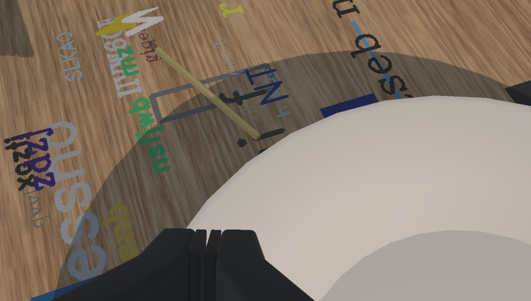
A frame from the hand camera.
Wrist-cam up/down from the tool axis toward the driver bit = Up
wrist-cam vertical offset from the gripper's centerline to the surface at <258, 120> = 2.5 cm up
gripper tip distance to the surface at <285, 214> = 8.2 cm
